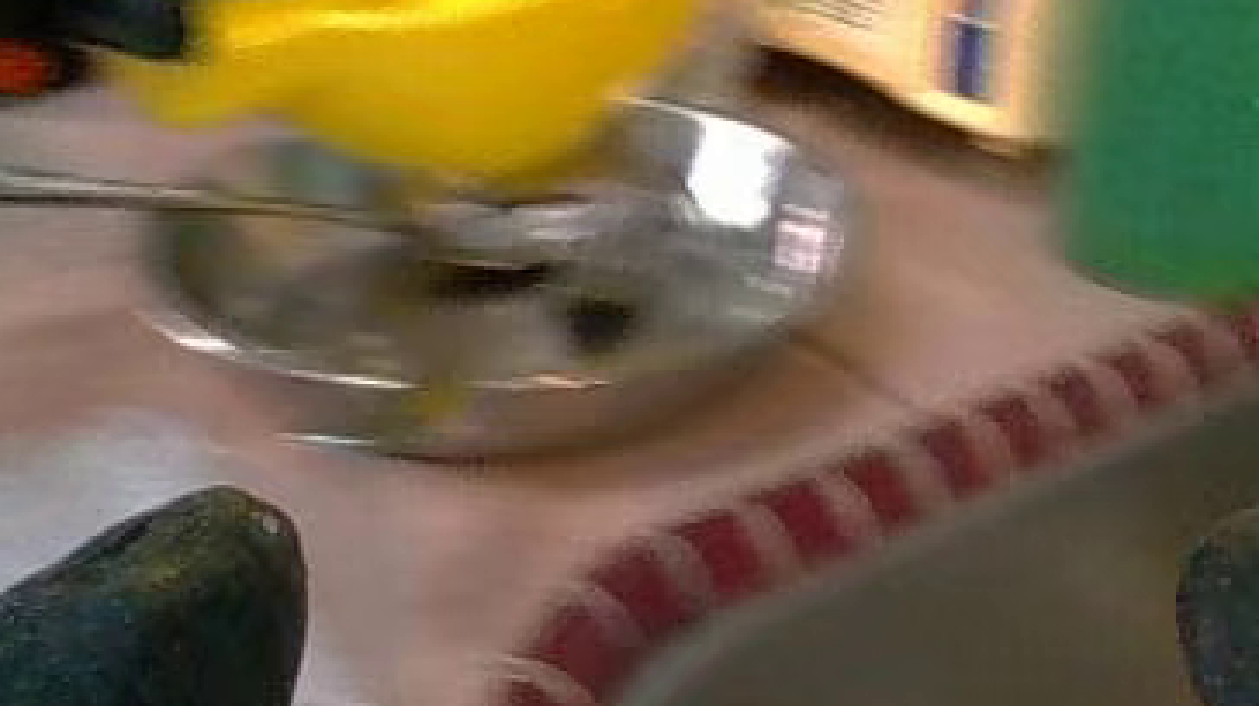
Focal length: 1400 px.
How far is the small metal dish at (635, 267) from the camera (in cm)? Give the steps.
Physical size ~ 13.0 cm
Endpoints: (235, 363), (857, 214)
Apparent size = sqrt((857 - 235)**2 + (363 - 214)**2) = 640 px
Distance from the camera = focal length * physical size / apparent size = 1400 * 13.0 / 640 = 28.4 cm
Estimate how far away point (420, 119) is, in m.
0.249
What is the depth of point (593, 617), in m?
0.241
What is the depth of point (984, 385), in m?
0.299
